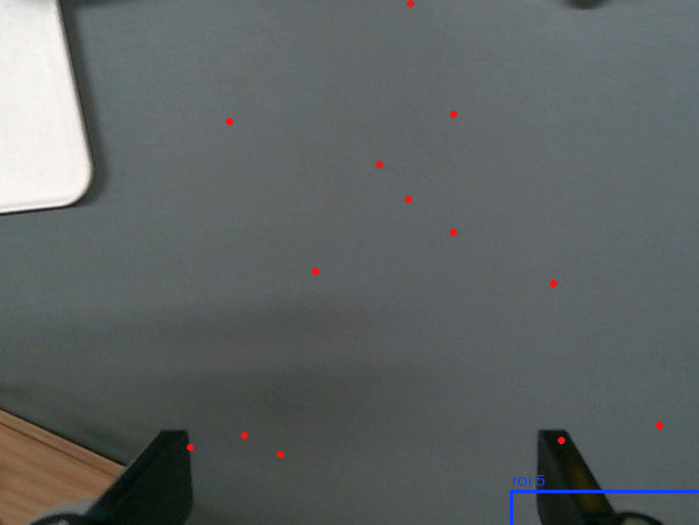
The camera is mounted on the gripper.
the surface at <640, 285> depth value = 50 cm
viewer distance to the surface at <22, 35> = 52 cm
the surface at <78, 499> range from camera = 55 cm
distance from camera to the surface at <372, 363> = 55 cm
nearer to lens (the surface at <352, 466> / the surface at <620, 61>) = the surface at <620, 61>
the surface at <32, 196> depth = 55 cm
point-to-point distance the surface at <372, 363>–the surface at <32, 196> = 34 cm
